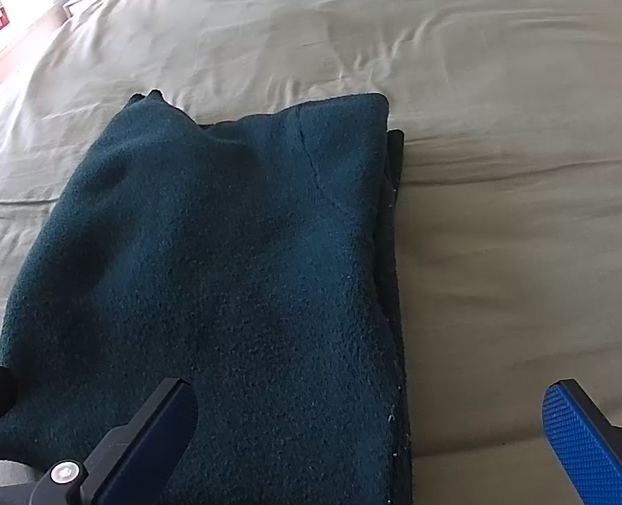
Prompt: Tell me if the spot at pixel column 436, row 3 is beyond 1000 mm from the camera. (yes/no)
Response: No.

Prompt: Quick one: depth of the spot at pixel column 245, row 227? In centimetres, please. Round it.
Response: Approx. 22 cm.

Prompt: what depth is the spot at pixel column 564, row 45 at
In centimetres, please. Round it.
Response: Approx. 37 cm.

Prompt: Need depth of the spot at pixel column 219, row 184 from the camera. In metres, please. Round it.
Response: Approx. 0.24 m.

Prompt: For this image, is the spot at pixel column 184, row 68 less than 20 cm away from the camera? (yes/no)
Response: No.

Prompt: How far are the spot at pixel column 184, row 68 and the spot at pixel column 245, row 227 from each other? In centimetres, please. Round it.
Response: Approx. 33 cm.

